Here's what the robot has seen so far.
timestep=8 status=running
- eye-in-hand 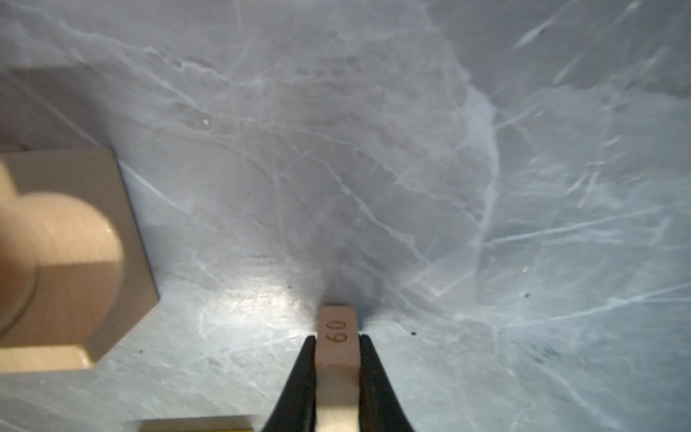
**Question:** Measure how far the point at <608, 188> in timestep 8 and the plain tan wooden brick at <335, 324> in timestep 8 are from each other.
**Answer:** 10.8 cm

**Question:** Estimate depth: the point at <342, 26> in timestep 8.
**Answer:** 7.2 cm

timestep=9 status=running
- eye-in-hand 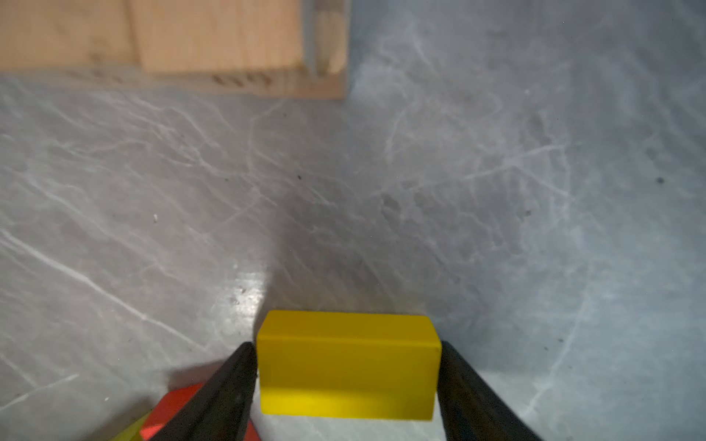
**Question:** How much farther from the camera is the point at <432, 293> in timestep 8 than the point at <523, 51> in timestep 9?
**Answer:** 2.5 cm

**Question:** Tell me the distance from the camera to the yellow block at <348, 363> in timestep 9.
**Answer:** 8.0 cm

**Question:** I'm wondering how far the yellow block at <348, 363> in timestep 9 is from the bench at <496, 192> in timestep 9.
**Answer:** 7.2 cm

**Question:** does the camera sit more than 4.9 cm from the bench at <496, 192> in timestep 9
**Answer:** yes

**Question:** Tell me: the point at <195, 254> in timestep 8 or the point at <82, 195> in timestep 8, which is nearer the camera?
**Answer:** the point at <82, 195> in timestep 8

